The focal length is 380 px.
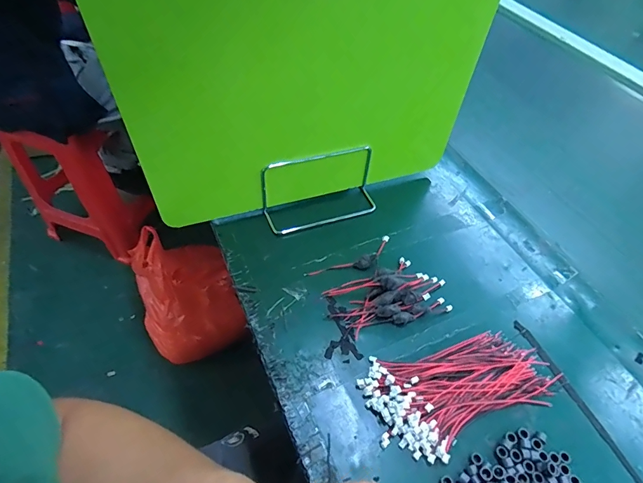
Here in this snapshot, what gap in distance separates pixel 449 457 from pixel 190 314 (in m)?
0.754

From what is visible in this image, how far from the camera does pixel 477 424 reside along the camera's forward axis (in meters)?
0.365

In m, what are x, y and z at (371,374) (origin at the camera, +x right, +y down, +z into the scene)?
(0.050, 0.131, 0.378)

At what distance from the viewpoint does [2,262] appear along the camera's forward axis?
113.0 cm

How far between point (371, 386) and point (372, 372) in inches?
0.55

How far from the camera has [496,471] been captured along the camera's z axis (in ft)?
1.074

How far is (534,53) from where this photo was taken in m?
0.793

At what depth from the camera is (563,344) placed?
0.415m

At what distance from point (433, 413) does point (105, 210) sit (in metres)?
1.094

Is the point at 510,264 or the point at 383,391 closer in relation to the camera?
the point at 383,391

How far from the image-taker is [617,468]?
1.136ft

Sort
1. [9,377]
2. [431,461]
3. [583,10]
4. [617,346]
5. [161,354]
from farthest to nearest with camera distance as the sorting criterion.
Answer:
[583,10] > [161,354] > [617,346] > [431,461] > [9,377]

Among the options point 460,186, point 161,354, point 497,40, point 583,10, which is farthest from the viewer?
point 583,10

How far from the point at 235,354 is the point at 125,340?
0.346m

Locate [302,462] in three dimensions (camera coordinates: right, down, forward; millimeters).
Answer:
(-16, 191, 332)

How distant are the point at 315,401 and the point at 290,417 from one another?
0.027 metres

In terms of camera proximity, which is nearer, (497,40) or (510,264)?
(510,264)

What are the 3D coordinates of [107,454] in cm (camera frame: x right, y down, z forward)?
(-15.9, 15.9, 28.7)

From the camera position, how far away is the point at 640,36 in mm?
1071

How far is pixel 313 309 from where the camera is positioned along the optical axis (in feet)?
1.410

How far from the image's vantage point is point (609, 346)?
0.419 m

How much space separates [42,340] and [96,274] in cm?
23.3

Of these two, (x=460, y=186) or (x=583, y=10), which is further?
(x=583, y=10)
